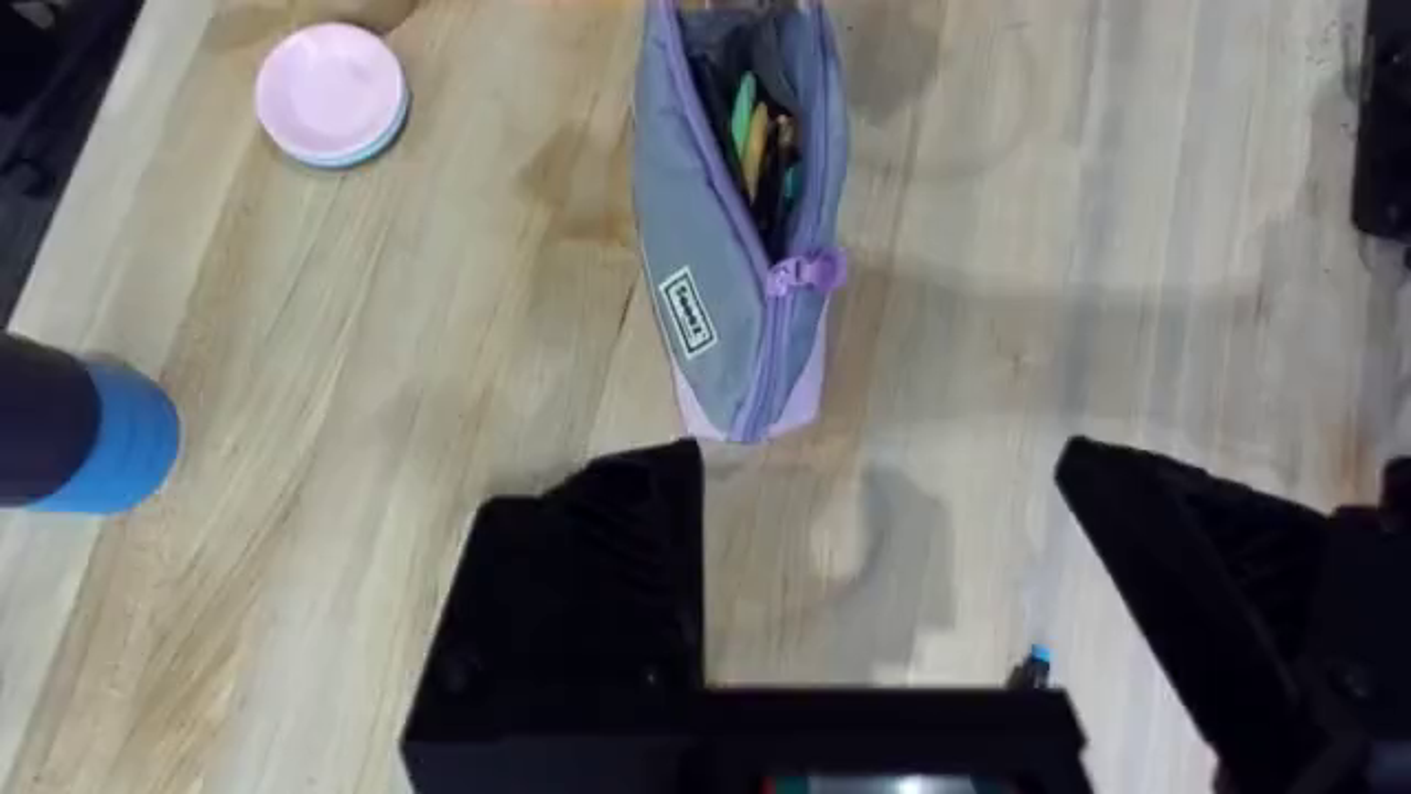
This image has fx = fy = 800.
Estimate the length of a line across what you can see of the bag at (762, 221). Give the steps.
True size ≈ 9.6 cm
Endpoints: (636, 221), (834, 221)
Size in pixels = 834 - 636 = 198 px
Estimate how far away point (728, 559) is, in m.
0.408
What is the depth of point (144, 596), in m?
0.401
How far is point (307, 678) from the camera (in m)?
0.395
